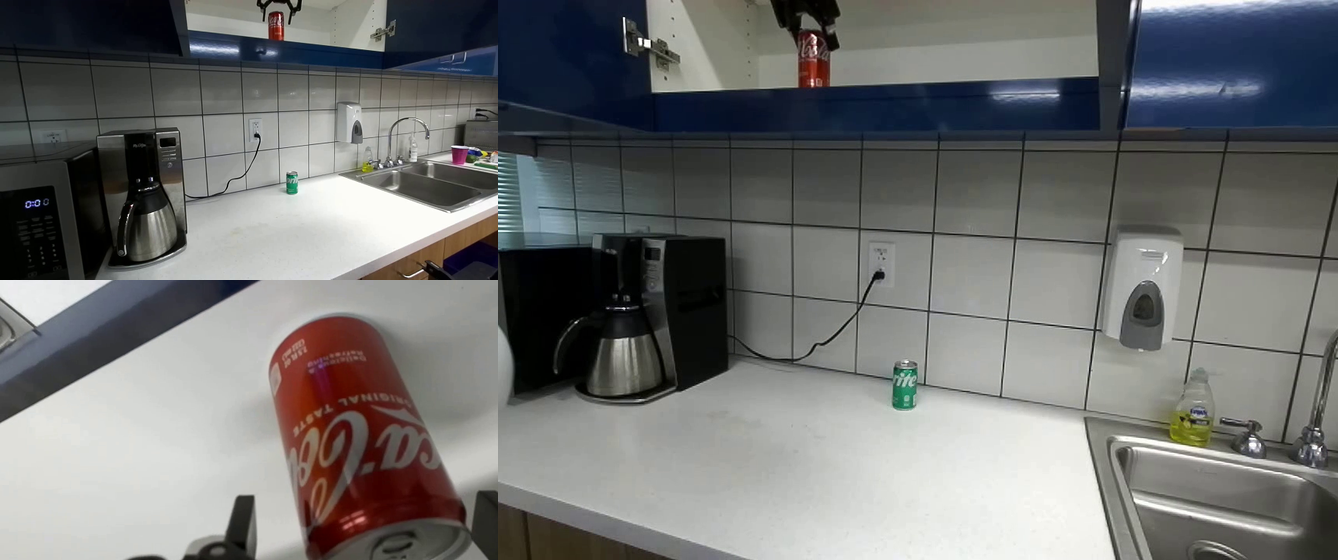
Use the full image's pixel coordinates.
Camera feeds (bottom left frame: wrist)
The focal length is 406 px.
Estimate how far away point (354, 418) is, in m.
0.151
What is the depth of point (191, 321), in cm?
16.6
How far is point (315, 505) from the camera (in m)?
0.147
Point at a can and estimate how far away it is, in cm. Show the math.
Position in the image: (356, 428)
Opposite edges: (288, 466), (430, 435)
Span in pixels = sqrt((430 - 288)^2 + (466 - 435)^2) = 145 px
Actual span: about 5.7 cm
Distance = focal length * actual span / span in pixels = 406 * 5.7 / 145 = 16.0 cm
